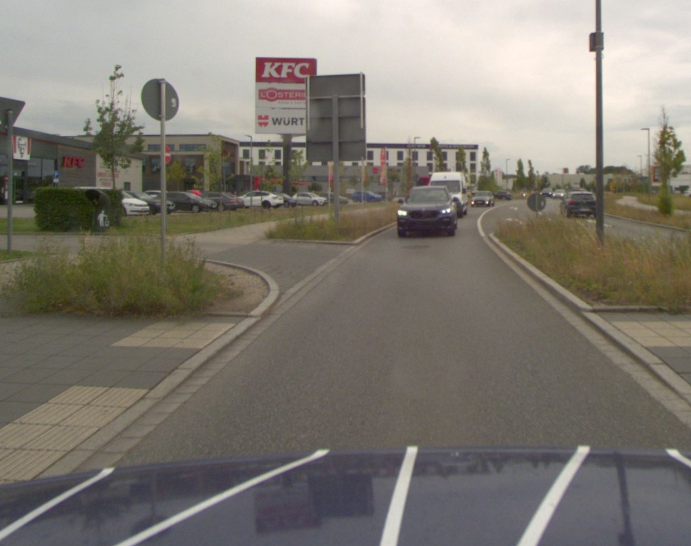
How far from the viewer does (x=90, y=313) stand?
20.4 feet

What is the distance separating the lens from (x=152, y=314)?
20.7ft

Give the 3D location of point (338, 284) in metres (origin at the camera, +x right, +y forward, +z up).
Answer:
(-0.04, 9.24, -0.17)

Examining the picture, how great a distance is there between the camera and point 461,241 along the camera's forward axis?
1505 cm

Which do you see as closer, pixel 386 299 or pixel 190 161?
pixel 386 299

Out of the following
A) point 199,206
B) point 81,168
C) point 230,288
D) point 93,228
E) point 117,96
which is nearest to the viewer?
point 230,288

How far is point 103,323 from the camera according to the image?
6.53 m

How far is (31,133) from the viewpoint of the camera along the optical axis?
45.3m

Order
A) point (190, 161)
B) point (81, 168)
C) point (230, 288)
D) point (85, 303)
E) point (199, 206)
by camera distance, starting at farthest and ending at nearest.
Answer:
point (190, 161) → point (81, 168) → point (199, 206) → point (230, 288) → point (85, 303)

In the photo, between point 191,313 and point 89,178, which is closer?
point 191,313

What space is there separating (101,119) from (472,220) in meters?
16.8

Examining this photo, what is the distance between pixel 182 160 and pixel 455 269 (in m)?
69.7

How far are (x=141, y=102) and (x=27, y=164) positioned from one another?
1778 inches

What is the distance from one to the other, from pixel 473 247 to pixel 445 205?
3356 millimetres

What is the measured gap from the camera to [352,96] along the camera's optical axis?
19769 mm

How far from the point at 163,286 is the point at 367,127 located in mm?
14729

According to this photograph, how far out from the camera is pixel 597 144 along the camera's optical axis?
8601 mm

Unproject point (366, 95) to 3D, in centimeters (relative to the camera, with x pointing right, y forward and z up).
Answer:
(92, 1955, 706)

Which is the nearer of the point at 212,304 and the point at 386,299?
the point at 212,304

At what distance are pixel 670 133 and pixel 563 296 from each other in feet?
64.6

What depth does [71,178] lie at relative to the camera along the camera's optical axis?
51.1m

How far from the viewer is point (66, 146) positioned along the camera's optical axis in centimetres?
4993

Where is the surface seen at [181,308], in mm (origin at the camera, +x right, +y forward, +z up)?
(-1761, 6086, -357)
